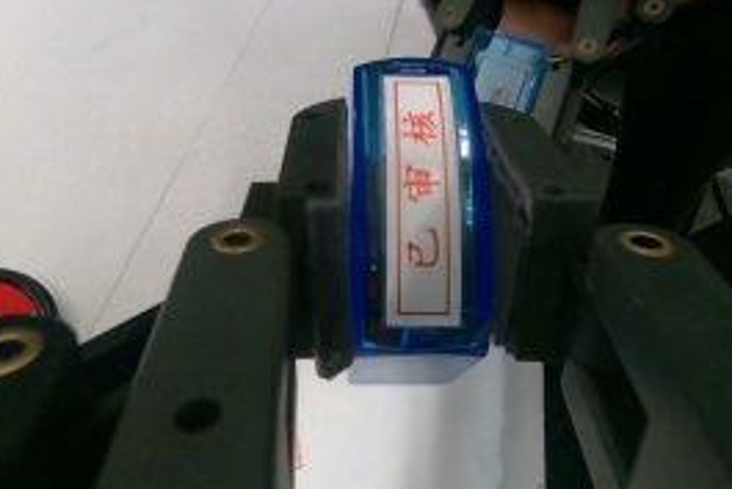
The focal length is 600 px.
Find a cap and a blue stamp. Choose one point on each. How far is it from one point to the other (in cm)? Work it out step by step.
Cap: pixel (509, 64), depth ≈ 16.6 cm
Blue stamp: pixel (421, 225), depth ≈ 9.5 cm
Difference across the image ≈ 5.3 cm
Depth difference = 16.6 - 9.5 = 7.1 cm
Total distance = sqrt(difference across the image^2 + depth difference^2) = sqrt(5.3^2 + 7.1^2) = 8.9 cm
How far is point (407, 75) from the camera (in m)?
0.106
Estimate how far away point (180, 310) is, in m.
0.065
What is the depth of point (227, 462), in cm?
4.8
